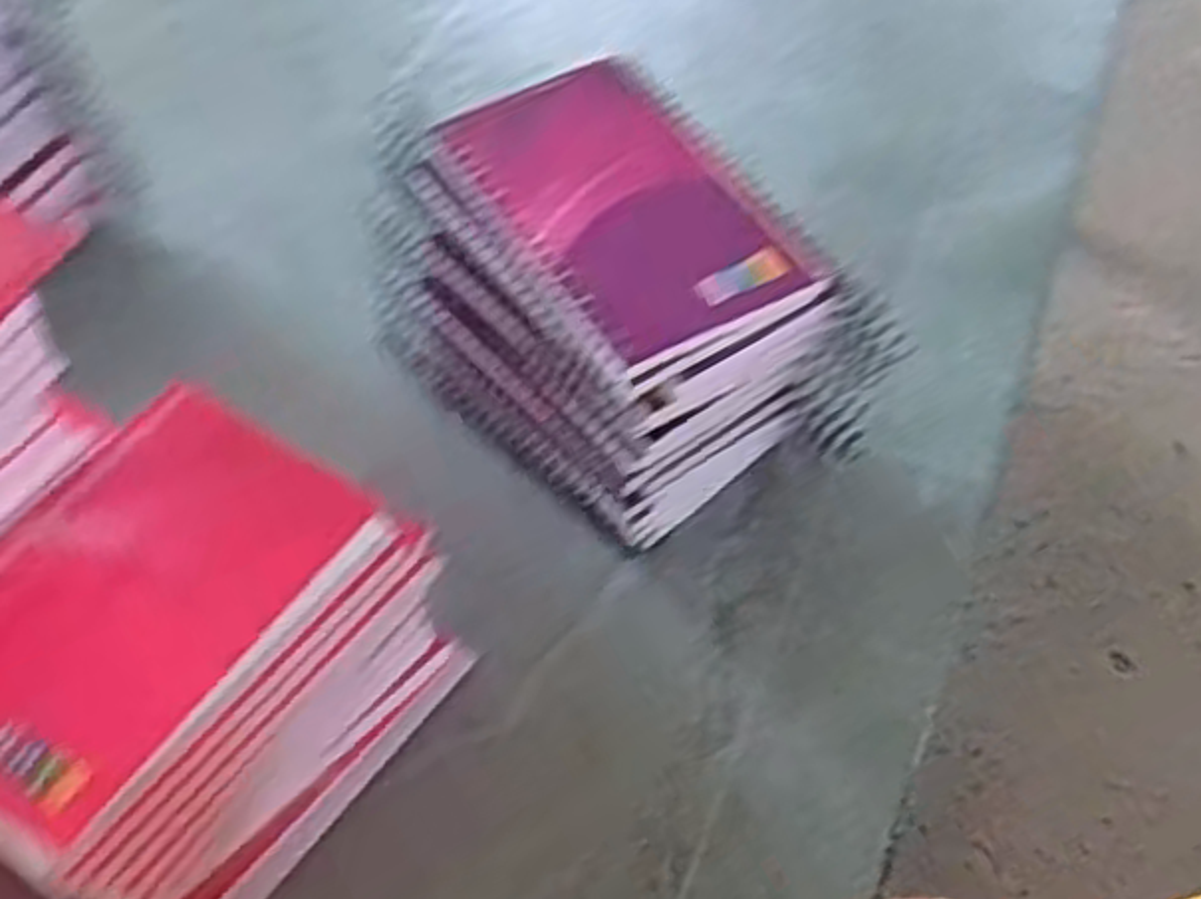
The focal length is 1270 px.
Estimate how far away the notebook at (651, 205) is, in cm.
43.4
